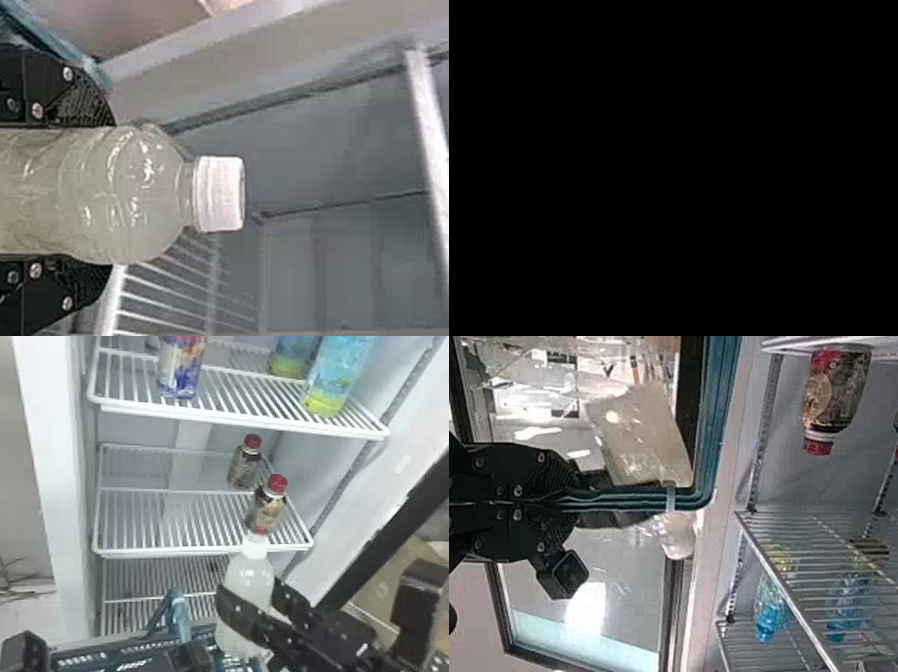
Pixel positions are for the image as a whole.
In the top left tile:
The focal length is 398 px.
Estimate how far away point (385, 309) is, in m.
0.580
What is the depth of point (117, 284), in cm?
36.6
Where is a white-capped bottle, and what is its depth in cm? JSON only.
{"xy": [33, 194], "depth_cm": 14.1}
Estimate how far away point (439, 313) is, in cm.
54.9
